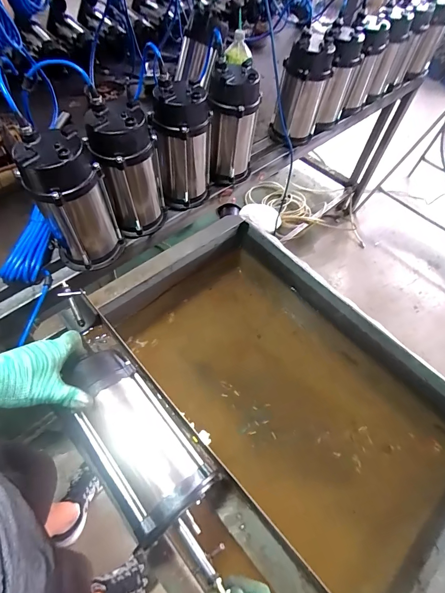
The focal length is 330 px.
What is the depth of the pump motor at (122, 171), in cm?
70.1
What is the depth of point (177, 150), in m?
0.70
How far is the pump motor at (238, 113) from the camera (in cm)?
82.2
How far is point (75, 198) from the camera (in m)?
0.58
